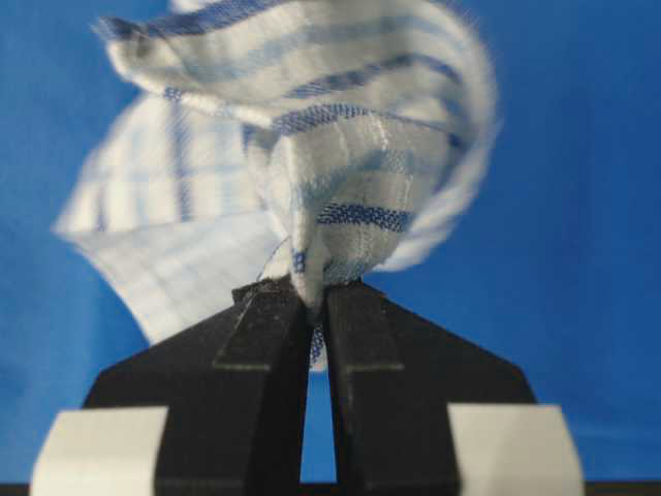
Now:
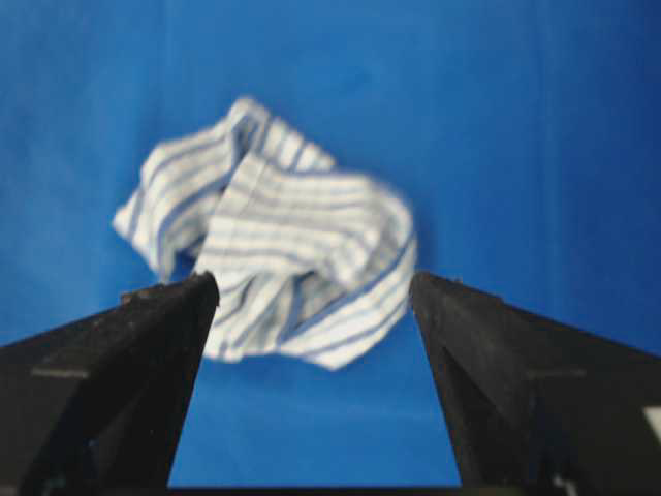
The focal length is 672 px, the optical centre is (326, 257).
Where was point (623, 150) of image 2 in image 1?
out of view
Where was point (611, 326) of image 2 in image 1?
out of view
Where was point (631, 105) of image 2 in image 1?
out of view
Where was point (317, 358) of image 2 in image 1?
hidden
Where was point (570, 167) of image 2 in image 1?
out of view
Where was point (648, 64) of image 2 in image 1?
out of view
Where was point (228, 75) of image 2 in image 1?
out of view
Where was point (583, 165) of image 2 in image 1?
out of view
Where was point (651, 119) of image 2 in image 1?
out of view
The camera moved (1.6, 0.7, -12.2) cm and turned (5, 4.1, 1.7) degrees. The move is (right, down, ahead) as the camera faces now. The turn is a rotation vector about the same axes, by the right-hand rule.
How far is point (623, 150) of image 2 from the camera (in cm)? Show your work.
Match in image 1: out of view, so can't triangulate
Depth ≈ 49.5 cm
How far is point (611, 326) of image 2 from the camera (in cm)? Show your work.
Match in image 1: out of view, so can't triangulate
Depth ≈ 47.1 cm
